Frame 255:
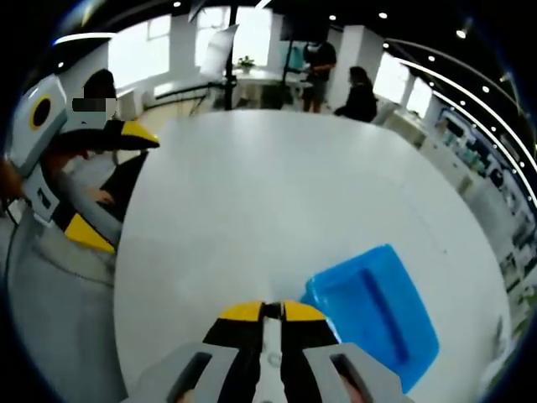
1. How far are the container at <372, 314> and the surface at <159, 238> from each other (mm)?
About 295 mm.
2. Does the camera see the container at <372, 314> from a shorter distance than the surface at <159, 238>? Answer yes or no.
Yes.
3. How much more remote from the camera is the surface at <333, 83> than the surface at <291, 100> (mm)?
About 1086 mm.
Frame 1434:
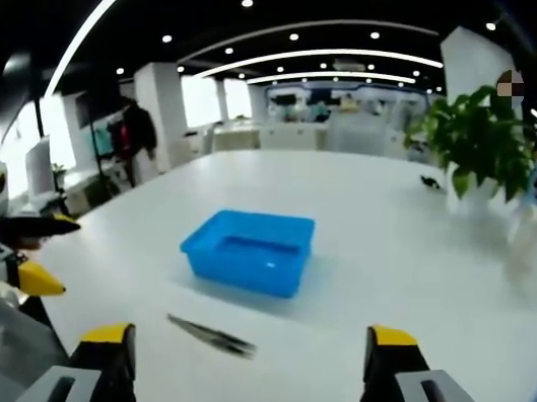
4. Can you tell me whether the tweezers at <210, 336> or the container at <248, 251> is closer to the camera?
The tweezers.
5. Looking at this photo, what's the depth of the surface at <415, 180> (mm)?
About 639 mm.
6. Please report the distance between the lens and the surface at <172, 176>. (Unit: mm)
About 861 mm.
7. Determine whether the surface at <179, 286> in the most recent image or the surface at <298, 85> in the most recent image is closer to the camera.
The surface at <179, 286> in the most recent image.
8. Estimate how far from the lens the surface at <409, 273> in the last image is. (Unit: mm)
About 261 mm.
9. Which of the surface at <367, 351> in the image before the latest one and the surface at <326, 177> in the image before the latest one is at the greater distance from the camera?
The surface at <326, 177> in the image before the latest one.
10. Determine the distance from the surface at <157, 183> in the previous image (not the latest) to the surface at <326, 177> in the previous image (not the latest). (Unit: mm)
About 327 mm.
